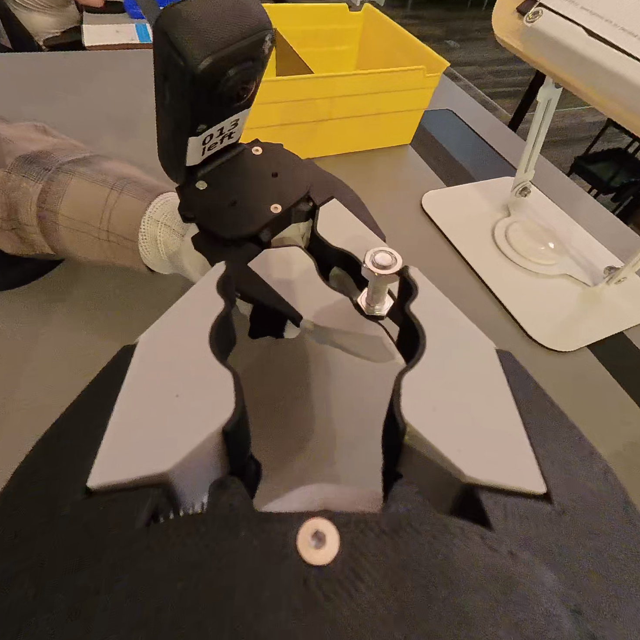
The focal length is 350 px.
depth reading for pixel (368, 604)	4.6 centimeters.
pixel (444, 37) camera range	378.5 centimeters.
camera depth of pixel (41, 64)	49.6 centimeters.
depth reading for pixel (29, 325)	27.4 centimeters.
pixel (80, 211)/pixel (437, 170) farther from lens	Pixel (437, 170).
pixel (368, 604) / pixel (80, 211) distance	30.3 centimeters.
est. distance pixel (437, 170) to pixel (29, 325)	46.3 centimeters.
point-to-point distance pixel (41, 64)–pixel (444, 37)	471.4 centimeters.
